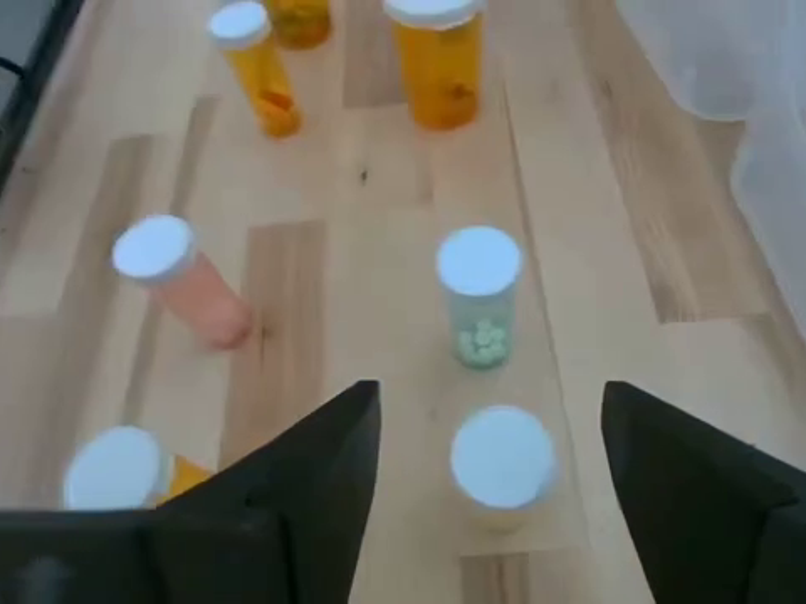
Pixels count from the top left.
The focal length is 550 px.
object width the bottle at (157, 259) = 24 mm
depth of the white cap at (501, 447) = 145 mm
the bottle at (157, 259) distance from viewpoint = 183 mm
